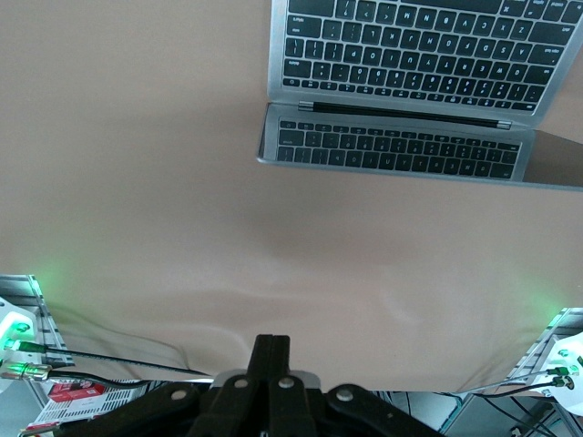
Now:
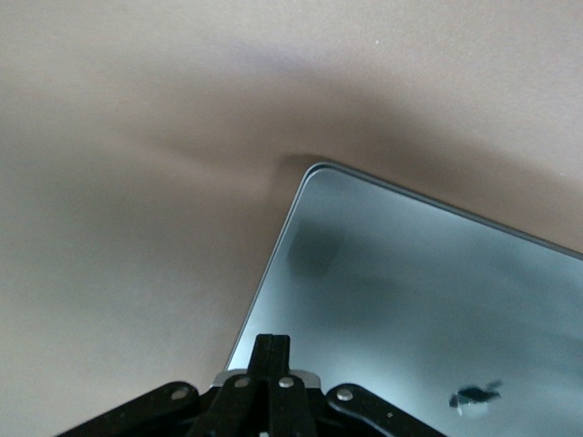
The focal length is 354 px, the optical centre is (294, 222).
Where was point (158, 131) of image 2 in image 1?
out of view
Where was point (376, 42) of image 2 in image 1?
out of view
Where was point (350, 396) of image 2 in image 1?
on the gripper
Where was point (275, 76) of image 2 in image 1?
out of view
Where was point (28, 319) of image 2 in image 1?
[138, 31]
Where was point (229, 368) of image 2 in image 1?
[271, 35]
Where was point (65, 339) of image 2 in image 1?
[163, 44]
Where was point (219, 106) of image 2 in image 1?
out of view
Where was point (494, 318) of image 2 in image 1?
out of view
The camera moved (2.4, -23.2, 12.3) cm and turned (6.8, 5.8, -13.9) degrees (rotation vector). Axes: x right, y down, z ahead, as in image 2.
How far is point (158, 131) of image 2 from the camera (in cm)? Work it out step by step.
In image 1: out of view, so can't triangulate
Depth by eye ≈ 15.6 cm
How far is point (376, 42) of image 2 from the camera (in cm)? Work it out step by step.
In image 1: out of view, so can't triangulate
Depth by eye ≈ 13.8 cm
